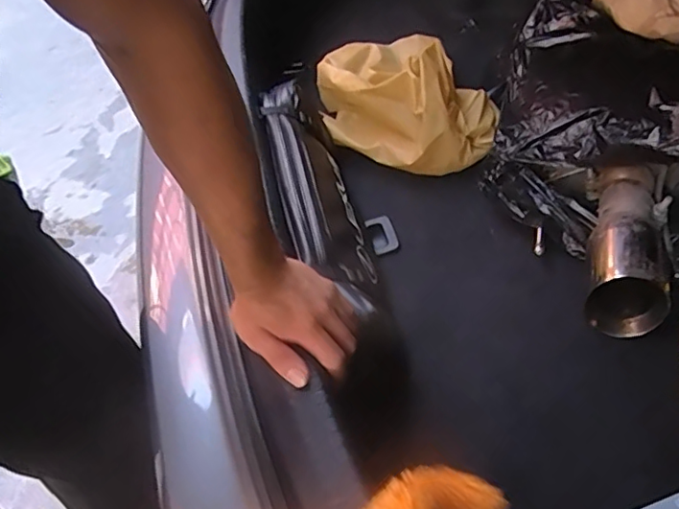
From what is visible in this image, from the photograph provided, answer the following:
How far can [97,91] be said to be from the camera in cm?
189.6

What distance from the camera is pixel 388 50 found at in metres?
0.98

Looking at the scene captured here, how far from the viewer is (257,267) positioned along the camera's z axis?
53.4cm

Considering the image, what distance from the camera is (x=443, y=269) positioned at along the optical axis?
31.73 inches

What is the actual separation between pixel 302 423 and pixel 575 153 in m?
0.51

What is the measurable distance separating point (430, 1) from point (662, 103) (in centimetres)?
61.8

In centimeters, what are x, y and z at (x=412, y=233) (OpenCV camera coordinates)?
(11.2, -3.2, 84.4)

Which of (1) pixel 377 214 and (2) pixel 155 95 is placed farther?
(1) pixel 377 214

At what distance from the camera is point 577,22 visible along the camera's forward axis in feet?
3.12

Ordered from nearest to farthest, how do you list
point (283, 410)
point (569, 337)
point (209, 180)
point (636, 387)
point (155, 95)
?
point (155, 95) < point (209, 180) < point (283, 410) < point (636, 387) < point (569, 337)

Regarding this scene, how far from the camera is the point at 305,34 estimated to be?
118.8cm

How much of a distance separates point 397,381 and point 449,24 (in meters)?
0.82

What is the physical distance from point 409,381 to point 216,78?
0.40 m

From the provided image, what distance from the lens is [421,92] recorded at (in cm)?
80.6

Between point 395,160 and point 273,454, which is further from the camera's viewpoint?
point 395,160

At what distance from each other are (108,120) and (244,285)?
1.56 meters

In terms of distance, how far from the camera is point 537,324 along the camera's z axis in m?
0.74

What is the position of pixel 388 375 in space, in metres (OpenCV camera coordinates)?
(0.058, 0.139, 0.645)

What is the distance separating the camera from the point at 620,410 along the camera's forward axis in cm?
65.3

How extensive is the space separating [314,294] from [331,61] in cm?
52.2

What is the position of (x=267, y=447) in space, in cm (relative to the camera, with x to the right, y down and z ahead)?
(-6.0, 16.4, 49.5)

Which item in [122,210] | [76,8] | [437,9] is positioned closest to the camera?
[76,8]

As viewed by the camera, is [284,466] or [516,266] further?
[516,266]
